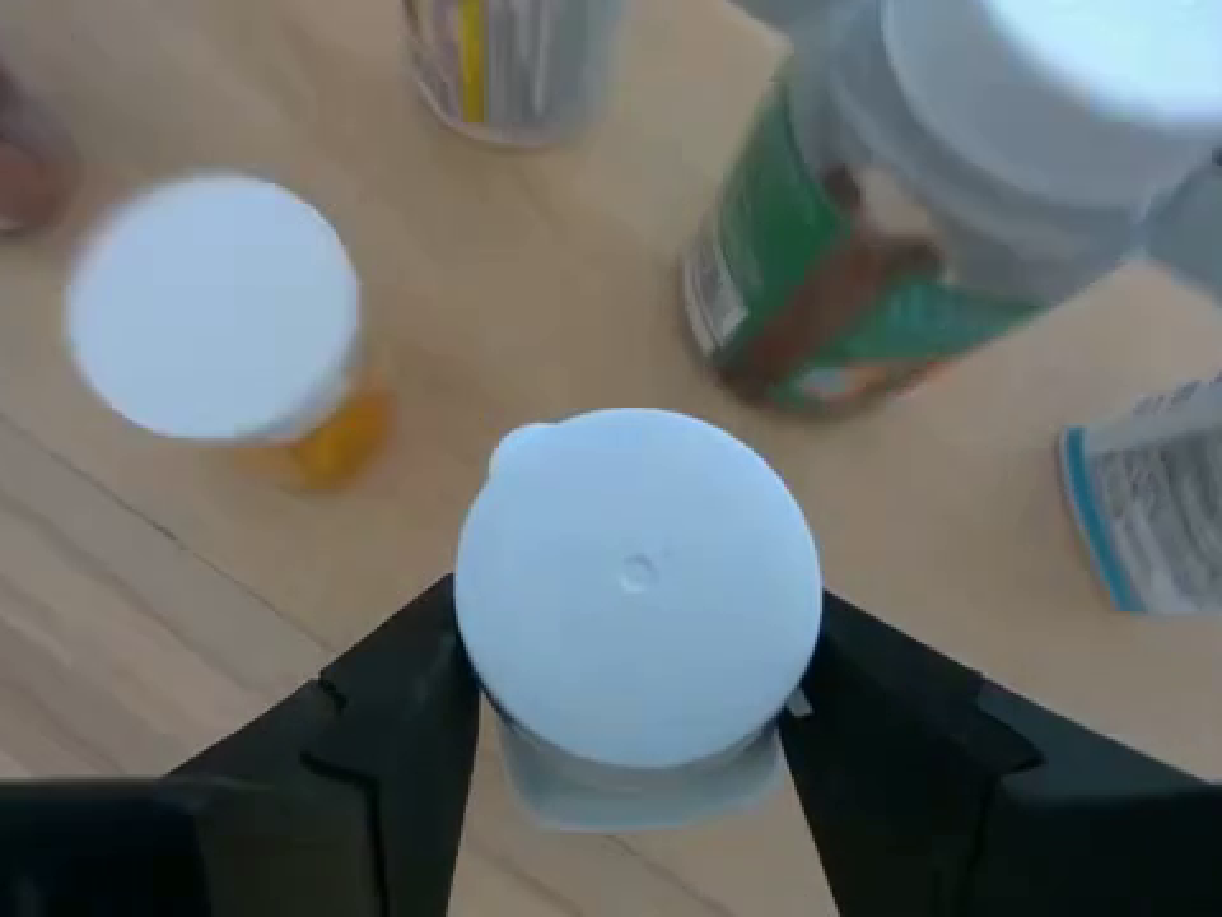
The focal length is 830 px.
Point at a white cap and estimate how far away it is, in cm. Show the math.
Location: (212, 291)
Edge pixels: (70, 306), (357, 306)
Size in the image = 357 - 70 = 287 px
Physical size ≈ 4.5 cm
Depth = focal length · physical size / size in the image = 830 · 4.5 / 287 = 13.0 cm
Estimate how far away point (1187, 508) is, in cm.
16.9
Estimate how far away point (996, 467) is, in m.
0.21
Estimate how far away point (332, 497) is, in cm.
19.5
